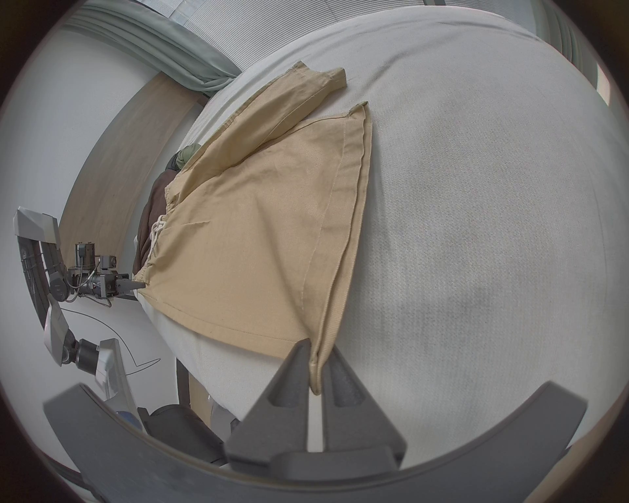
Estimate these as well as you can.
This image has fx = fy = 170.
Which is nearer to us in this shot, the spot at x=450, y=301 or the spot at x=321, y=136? the spot at x=450, y=301
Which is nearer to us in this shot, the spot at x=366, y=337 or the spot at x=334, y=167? the spot at x=366, y=337
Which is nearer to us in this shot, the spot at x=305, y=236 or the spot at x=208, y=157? the spot at x=305, y=236
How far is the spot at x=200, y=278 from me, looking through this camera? 20.5 cm
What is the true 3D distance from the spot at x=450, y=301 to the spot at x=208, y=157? 35.2 cm
